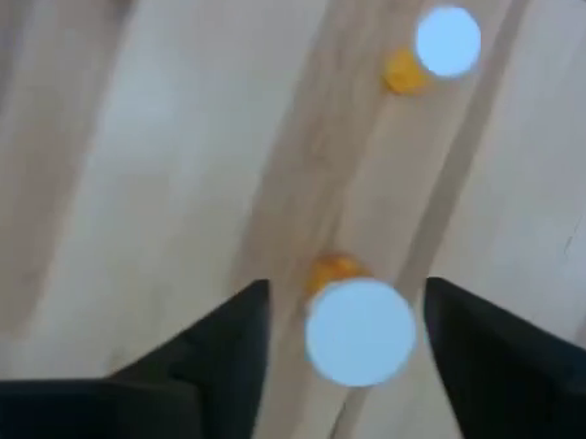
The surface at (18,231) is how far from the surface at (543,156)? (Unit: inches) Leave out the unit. 11.5
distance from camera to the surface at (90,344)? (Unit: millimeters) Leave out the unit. 234
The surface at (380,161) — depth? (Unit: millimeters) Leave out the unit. 231
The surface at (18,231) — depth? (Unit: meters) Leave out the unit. 0.223
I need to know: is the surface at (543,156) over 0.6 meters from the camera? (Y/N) N.
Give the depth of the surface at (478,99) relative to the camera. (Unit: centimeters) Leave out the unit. 22.9
